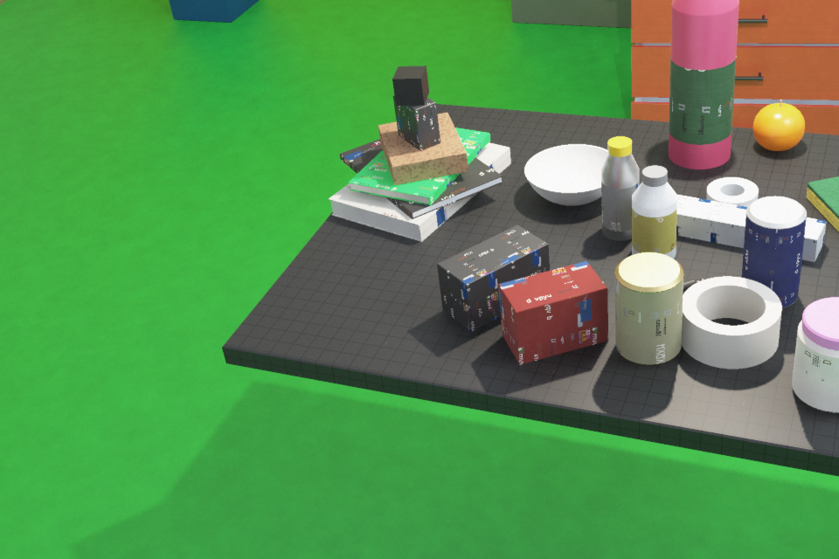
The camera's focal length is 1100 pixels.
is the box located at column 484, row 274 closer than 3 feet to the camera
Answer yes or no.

no

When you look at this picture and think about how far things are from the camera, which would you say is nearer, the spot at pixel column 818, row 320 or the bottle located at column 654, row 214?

In this photo, of the spot at pixel column 818, row 320 and the bottle located at column 654, row 214, the one closer to the camera is the spot at pixel column 818, row 320.

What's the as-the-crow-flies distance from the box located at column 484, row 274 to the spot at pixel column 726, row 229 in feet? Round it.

Going straight from the box located at column 484, row 274 to the spot at pixel column 726, row 229 covers 1 foot.

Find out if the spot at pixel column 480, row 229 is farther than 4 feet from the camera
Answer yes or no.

yes

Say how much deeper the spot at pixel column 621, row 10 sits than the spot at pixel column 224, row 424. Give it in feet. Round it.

The distance from the camera to the spot at pixel column 621, row 10 exceeds that to the spot at pixel column 224, row 424 by 5 feet.

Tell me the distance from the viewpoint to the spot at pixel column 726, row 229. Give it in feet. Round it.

Measured from the camera, the spot at pixel column 726, row 229 is 5 feet away.

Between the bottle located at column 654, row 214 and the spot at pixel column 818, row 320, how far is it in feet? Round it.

A string stretched from the spot at pixel column 818, row 320 to the bottle located at column 654, row 214 would measure 1 foot.

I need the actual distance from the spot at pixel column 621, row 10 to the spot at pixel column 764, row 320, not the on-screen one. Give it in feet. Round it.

The distance from the spot at pixel column 621, row 10 to the spot at pixel column 764, row 320 is 10 feet.

